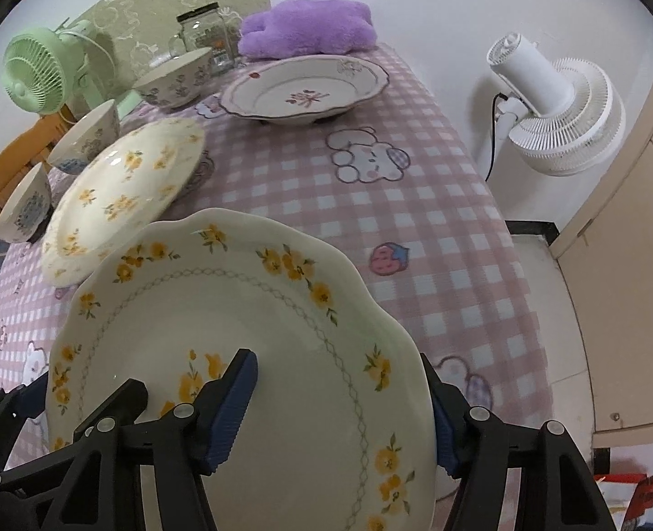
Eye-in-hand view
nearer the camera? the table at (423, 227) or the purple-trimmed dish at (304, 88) The table is closer.
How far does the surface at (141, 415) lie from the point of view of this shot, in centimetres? Roughly 11 cm.
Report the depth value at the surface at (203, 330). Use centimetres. Looks like 13 cm.
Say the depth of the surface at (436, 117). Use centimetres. About 25 cm from the camera.
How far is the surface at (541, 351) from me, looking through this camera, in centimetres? Somewhere near 13 cm.
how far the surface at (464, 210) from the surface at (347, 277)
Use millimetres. They're about 128 mm apart.
